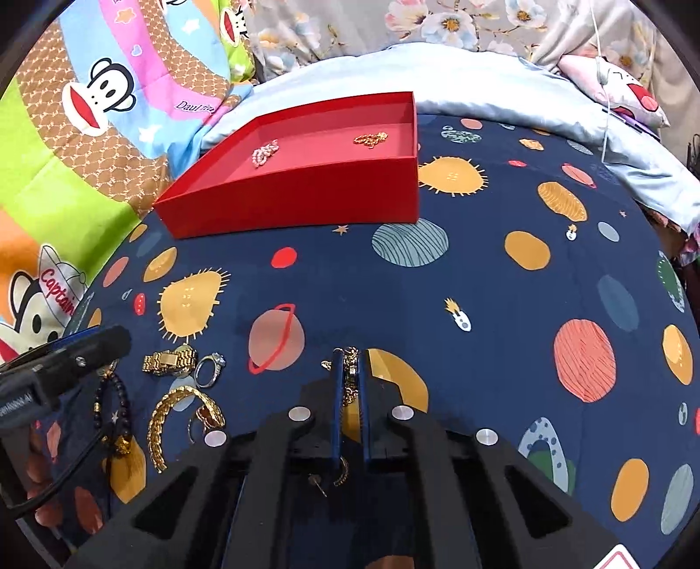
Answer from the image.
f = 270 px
which one is more distant the bedspread at (503, 272) or the spot at (340, 77)
Answer in a sentence.
Answer: The spot at (340, 77) is further away.
Camera distance of the spot at (425, 247)? Tell me briefly.
Answer: 165 mm from the camera.
Which one's nearer, the spot at (376, 250) or the spot at (445, 383)? Tell me briefly.
Answer: Looks like the spot at (445, 383).
Checking: how far is the spot at (186, 131) from my camera right now? Tell me briefly.
Answer: 390 mm or so.
Is the spot at (391, 275) nearer than 400 mm to the camera or not?
Answer: yes
the depth at the spot at (282, 456)? Tell me briefly.
Answer: 61 mm or so.
